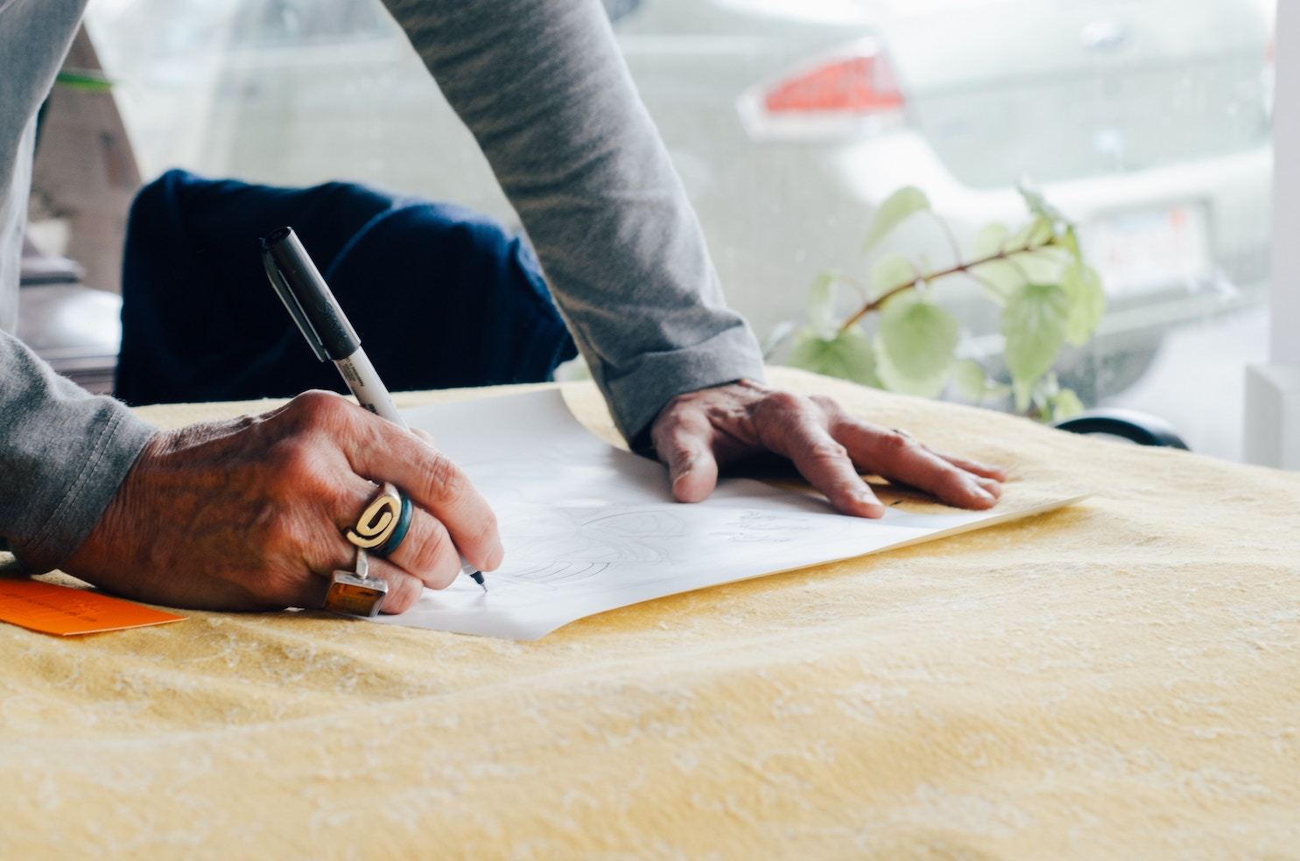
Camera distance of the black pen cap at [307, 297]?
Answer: Roughly 714mm from the viewpoint.
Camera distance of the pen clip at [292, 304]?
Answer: Roughly 719mm from the viewpoint.
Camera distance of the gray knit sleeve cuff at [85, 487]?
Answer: Roughly 670mm from the viewpoint.
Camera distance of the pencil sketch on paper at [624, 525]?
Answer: Roughly 765mm from the viewpoint.
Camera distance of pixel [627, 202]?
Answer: Roughly 930mm from the viewpoint.
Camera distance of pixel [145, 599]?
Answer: Roughly 678mm from the viewpoint.
